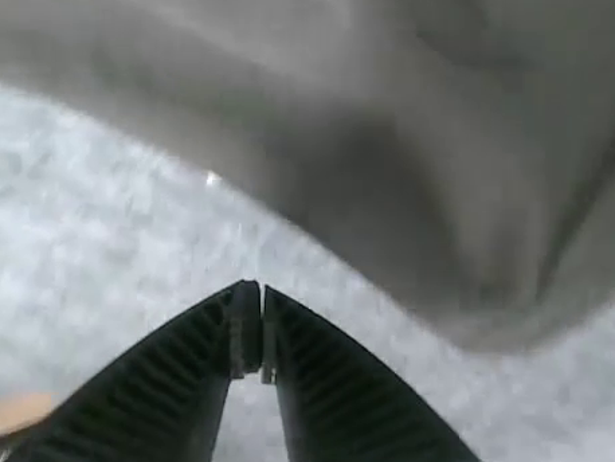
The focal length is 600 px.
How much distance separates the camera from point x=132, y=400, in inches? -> approximately 3.8in
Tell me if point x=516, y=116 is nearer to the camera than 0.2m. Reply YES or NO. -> YES
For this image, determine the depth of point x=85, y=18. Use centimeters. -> approximately 11.2cm
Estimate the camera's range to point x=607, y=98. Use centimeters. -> approximately 10.9cm
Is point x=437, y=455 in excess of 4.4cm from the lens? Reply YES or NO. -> YES
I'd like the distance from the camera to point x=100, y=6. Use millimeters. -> approximately 110mm
